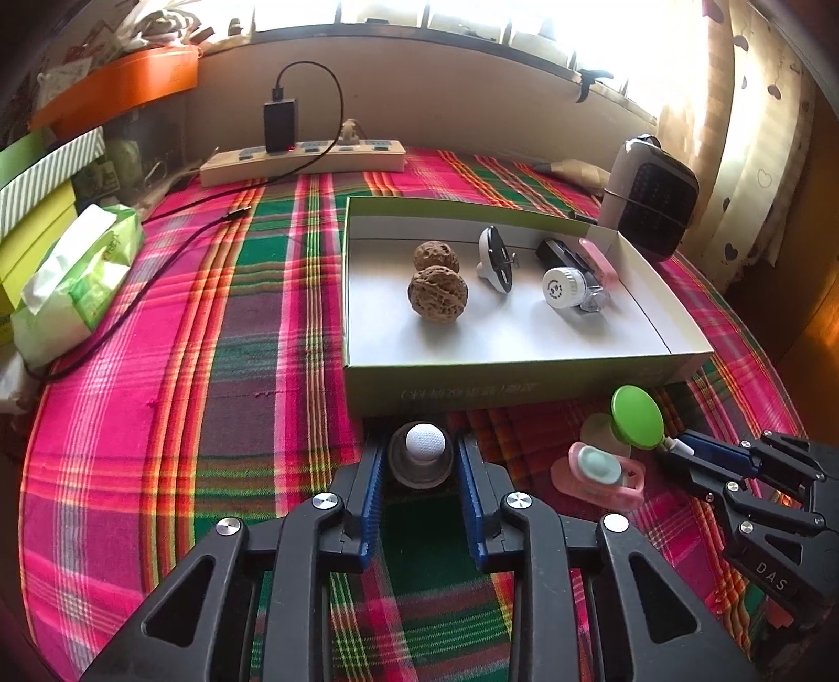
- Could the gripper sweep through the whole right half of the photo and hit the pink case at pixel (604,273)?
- Yes
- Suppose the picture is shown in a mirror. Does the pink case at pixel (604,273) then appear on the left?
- Yes
